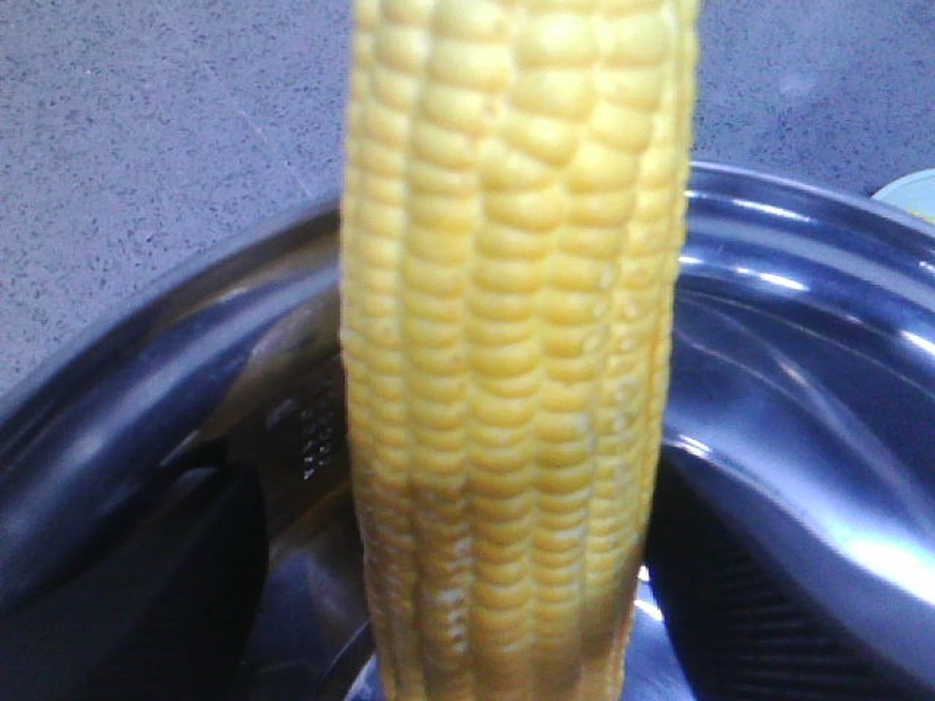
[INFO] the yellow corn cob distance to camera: 7.5 centimeters
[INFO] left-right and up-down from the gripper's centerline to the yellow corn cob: 0.6 centimeters right, then 5.6 centimeters up
